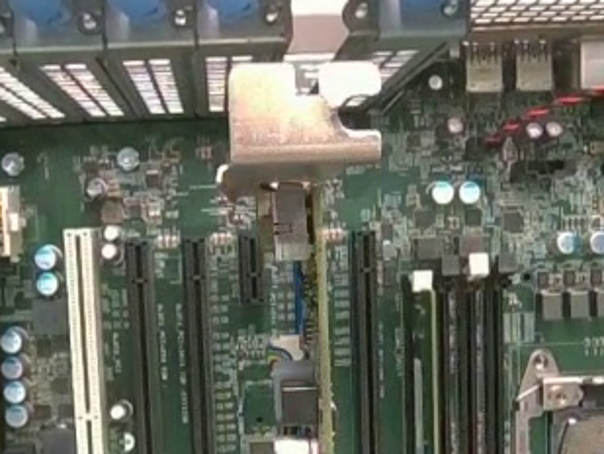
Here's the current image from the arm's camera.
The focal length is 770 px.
**Question:** What distance is there between the blue plastic slot latches located at [55, 2] and the green motherboard located at [601, 208]?
**Answer:** 21.6 cm

**Question:** What is the true 3D distance from pixel [141, 212] to pixel [59, 100]?
**Answer:** 6.1 cm

**Question:** Which would the camera see as farther away: the green motherboard located at [601, 208] or the blue plastic slot latches located at [55, 2]?
**Answer:** The green motherboard

**Question:** Compute the depth of pixel [520, 157] in camera coordinates.
**Answer:** 29.4 cm

**Question:** How far off is pixel [141, 212] from whoever took this picture?
**Answer:** 28.0 cm

